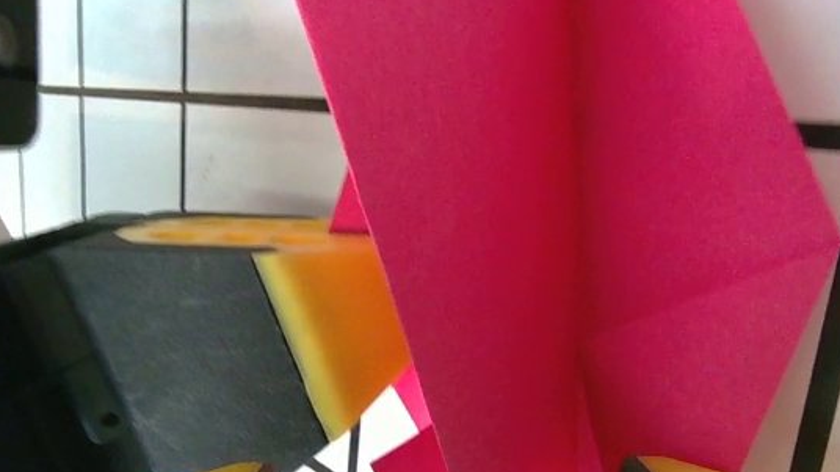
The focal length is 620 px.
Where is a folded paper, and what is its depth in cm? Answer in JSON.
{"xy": [561, 226], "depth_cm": 9.9}
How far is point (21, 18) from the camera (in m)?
0.128
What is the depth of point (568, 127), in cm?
9.9
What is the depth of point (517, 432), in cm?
9.5
